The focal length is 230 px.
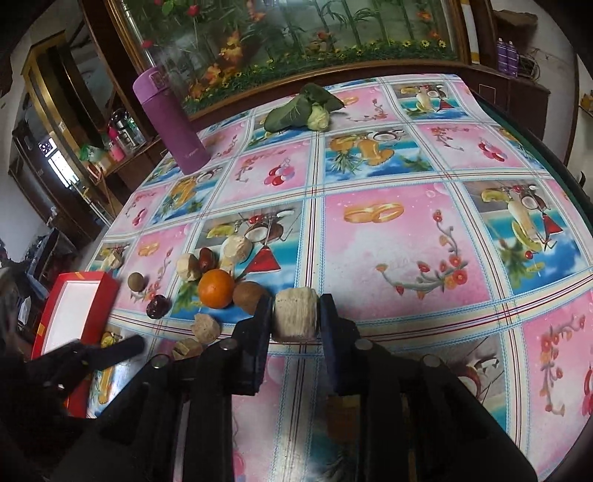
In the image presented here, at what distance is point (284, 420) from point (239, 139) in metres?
0.46

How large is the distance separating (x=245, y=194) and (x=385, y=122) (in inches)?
9.43

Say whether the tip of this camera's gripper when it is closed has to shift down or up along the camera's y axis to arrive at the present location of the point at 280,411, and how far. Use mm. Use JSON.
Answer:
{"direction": "down", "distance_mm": 66}

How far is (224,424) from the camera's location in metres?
0.04

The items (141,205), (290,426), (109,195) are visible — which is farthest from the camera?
(109,195)

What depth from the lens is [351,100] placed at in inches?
14.08

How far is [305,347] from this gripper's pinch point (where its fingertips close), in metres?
0.03

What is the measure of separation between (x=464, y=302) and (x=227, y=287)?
170 millimetres

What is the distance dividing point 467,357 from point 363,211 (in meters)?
0.15

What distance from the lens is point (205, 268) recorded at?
7.75 inches

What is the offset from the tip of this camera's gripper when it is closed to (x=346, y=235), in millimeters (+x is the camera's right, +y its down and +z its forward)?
(42, -44, 55)

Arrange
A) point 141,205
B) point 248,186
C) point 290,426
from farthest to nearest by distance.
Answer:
point 141,205 → point 248,186 → point 290,426

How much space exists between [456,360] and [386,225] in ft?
0.39

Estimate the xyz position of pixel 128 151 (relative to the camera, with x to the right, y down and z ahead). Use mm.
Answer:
(-1281, -719, 1319)

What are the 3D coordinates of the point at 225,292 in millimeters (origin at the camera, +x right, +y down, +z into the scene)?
(-51, 36, 163)

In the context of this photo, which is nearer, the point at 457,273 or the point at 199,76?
the point at 457,273

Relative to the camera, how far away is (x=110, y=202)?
1.59 meters

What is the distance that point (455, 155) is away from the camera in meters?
0.21

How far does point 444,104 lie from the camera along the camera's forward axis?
0.956 feet

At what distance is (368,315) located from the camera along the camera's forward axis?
138 mm

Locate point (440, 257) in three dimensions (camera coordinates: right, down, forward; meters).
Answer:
(0.108, 0.009, 0.144)

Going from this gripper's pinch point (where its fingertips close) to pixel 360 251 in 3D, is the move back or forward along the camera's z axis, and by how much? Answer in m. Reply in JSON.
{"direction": "forward", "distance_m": 0.042}

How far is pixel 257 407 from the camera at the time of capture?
11.8 cm

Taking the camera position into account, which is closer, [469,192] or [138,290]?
[469,192]

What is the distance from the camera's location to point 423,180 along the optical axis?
197 millimetres

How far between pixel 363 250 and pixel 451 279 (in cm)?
7.2

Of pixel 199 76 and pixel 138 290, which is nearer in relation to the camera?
pixel 138 290
